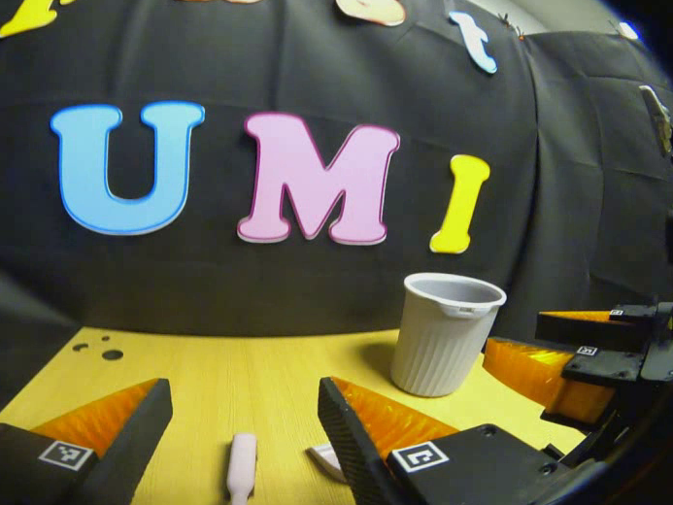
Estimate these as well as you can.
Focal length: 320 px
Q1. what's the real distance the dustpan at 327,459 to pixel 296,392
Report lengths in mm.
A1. 234

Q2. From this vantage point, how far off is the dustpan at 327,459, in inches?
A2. 15.5

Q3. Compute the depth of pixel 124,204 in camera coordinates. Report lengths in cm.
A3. 57.3

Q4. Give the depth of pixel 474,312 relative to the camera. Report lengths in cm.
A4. 55.6

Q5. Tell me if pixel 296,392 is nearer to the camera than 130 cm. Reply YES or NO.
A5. YES

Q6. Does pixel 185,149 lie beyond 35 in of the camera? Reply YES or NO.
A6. NO

